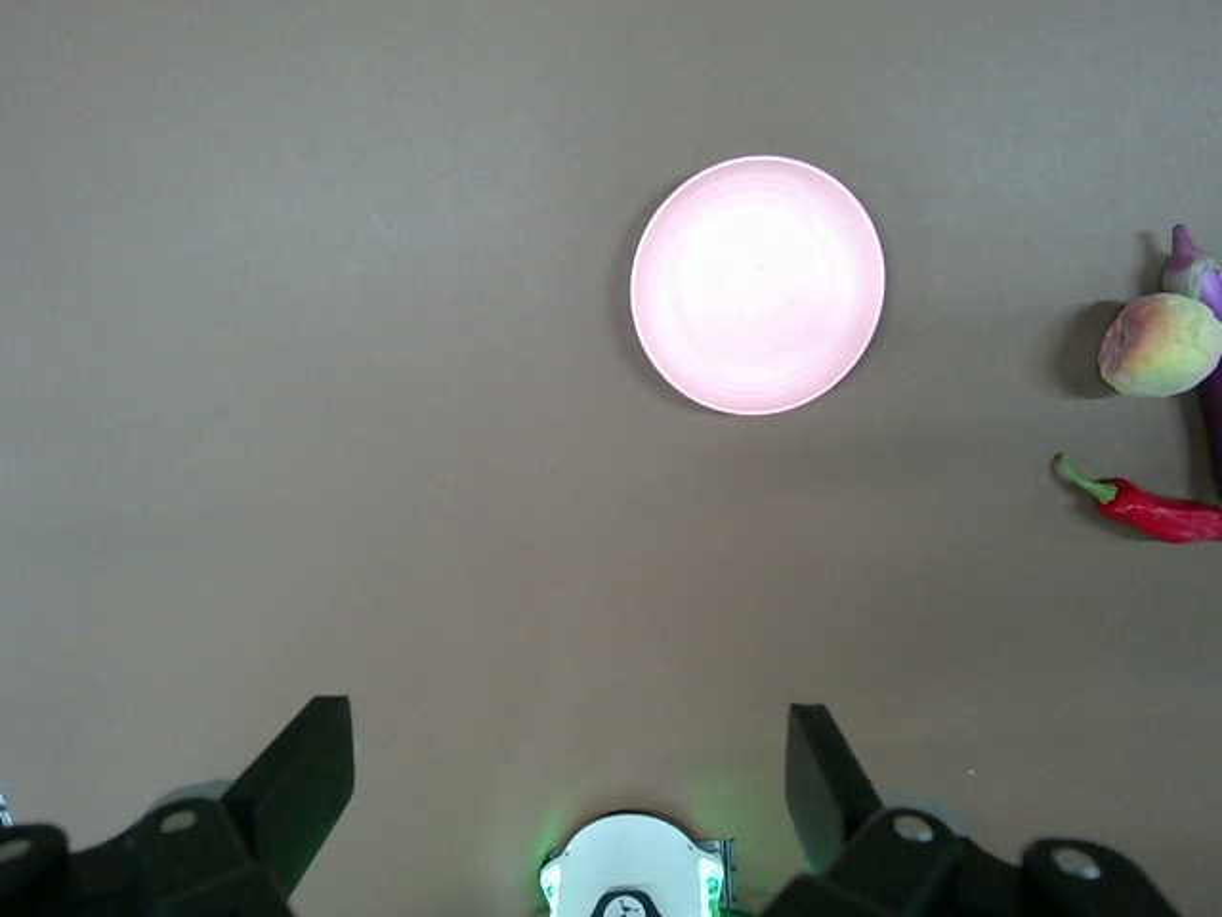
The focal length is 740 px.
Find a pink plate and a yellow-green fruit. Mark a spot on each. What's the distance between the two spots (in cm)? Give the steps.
Pink plate: pixel (757, 268), depth ≈ 59.6 cm
Yellow-green fruit: pixel (1159, 348), depth ≈ 54.4 cm
Difference in the image plane ≈ 29.9 cm
Depth difference = 59.6 - 54.4 = 5.2 cm
Distance = √(difference in the image plane² + depth difference²) = √(29.9² + 5.2²) = 30.3 cm
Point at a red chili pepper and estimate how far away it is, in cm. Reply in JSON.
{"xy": [1173, 520], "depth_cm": 61.7}
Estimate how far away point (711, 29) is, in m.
0.555
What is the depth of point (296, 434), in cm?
65.5
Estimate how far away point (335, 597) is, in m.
0.697
